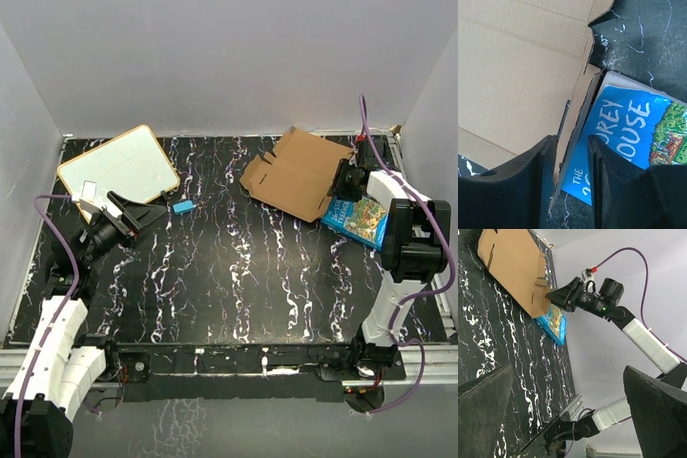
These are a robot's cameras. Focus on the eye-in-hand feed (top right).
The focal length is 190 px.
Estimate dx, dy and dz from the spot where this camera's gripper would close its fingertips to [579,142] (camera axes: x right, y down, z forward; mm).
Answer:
(8, 7, 20)

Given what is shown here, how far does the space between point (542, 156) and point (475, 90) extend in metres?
0.16

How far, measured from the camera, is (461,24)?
20.5 centimetres

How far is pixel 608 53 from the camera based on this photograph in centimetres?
16.4

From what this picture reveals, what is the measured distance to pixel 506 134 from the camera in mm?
226

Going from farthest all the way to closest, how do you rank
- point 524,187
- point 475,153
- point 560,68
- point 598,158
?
point 475,153 → point 560,68 → point 598,158 → point 524,187

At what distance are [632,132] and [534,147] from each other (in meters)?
0.08

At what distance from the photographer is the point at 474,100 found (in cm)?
22.8

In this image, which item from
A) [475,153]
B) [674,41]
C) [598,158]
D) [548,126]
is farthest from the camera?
[475,153]

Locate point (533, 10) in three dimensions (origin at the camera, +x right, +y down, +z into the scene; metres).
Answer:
(-0.036, -0.096, 0.175)

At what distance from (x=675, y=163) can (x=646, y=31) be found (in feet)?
0.36

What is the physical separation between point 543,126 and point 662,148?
12.0 cm

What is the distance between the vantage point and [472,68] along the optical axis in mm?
216

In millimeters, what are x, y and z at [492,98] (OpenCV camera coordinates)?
(-91, -18, 218)

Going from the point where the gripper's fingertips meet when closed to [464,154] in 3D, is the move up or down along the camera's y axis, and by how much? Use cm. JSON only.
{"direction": "down", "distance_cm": 3.7}

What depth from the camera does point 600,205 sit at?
99 millimetres

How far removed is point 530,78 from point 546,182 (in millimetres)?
118

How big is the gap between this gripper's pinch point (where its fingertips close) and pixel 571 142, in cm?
1.6

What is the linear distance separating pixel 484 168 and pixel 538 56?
0.17 metres

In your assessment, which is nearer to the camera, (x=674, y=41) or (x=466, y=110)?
(x=674, y=41)

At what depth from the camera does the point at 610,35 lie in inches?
6.30

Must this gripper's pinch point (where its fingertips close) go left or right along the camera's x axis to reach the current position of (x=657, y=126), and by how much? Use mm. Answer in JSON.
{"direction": "right", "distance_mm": 66}

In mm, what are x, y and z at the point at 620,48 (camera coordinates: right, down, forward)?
(41, -57, 160)

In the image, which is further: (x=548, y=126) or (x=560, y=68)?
(x=548, y=126)

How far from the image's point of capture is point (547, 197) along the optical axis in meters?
0.12

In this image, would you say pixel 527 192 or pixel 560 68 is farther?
pixel 560 68

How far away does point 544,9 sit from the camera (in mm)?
172
